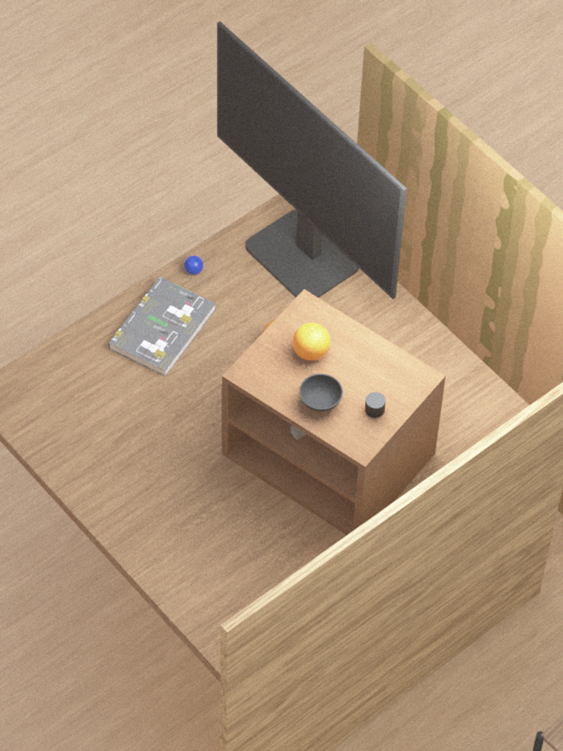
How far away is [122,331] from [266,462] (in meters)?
0.450

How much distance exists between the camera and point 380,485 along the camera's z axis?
4.862m

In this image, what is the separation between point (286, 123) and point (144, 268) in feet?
3.806

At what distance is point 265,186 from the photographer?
6.309 m

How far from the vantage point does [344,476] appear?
4861 mm

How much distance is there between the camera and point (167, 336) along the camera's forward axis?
520.8 cm

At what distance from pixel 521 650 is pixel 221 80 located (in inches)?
57.64

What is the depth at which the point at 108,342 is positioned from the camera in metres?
5.222

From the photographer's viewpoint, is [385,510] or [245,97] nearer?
[385,510]

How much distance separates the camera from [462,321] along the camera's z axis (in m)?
5.631

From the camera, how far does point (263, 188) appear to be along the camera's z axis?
20.689 feet

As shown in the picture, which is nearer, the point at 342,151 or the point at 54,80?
the point at 342,151

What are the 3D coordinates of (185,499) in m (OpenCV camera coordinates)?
(-0.198, 0.255, 4.996)

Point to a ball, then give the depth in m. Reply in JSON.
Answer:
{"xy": [193, 265], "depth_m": 5.299}

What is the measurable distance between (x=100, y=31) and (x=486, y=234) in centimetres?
170.9

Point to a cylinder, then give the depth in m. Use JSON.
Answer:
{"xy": [374, 405], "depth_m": 4.759}

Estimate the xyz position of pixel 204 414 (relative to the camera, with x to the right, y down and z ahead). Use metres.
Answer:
(-0.161, 0.081, 5.120)

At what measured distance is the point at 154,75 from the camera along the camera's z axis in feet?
21.397

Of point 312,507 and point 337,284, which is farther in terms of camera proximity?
point 337,284
